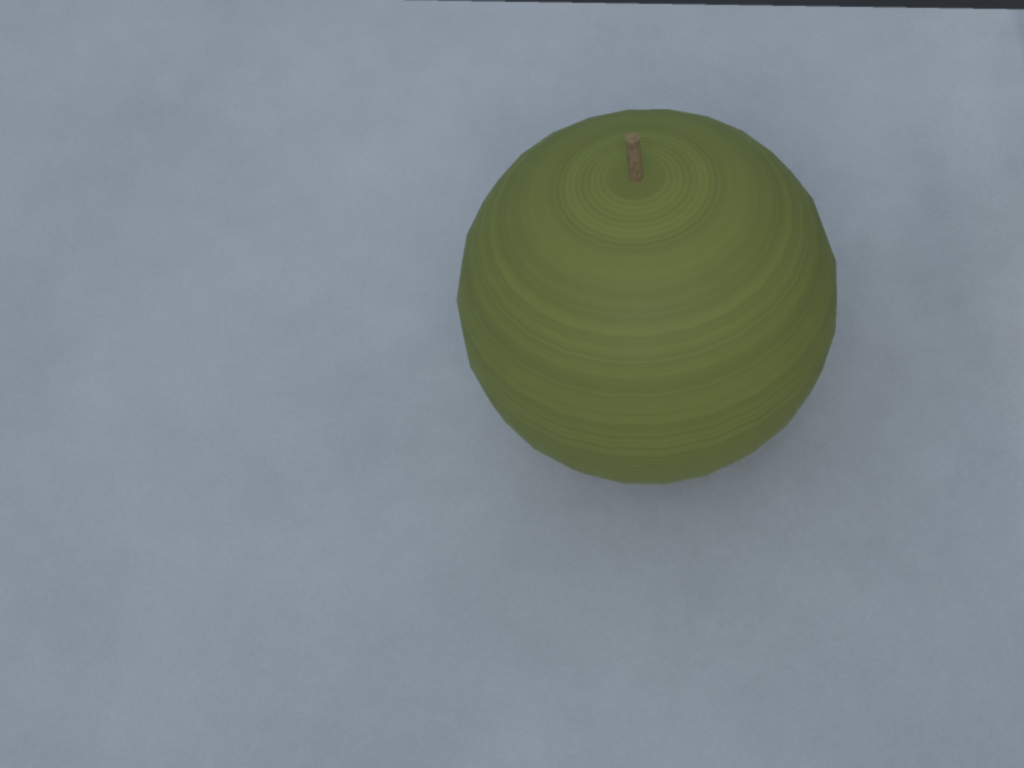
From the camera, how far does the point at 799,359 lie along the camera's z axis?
0.330 metres

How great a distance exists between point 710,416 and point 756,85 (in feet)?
0.427

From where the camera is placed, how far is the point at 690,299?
1.039ft

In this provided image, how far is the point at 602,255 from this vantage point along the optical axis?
319 millimetres

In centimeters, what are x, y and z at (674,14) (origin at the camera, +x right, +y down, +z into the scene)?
(4.0, -9.0, 44.7)

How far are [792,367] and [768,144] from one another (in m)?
0.102

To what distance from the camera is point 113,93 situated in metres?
0.453

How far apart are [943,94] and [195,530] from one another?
0.196m

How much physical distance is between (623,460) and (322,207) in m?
0.122

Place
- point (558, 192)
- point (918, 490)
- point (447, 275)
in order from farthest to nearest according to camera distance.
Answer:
1. point (447, 275)
2. point (918, 490)
3. point (558, 192)

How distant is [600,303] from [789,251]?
3.6 centimetres

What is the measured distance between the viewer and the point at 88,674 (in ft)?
1.165

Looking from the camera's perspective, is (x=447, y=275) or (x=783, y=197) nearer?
(x=783, y=197)

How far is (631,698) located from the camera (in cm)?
33.9

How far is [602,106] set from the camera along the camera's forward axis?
0.431 m

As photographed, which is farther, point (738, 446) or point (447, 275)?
point (447, 275)

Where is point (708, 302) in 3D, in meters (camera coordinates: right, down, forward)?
(0.034, -0.014, 0.318)

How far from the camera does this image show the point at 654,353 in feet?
1.042

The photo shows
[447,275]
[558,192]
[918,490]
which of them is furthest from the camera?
[447,275]

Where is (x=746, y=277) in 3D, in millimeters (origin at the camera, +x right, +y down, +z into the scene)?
(41, -19, 320)

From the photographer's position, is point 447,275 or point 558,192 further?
point 447,275

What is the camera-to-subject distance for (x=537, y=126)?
0.429 meters

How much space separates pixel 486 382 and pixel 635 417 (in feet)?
0.106
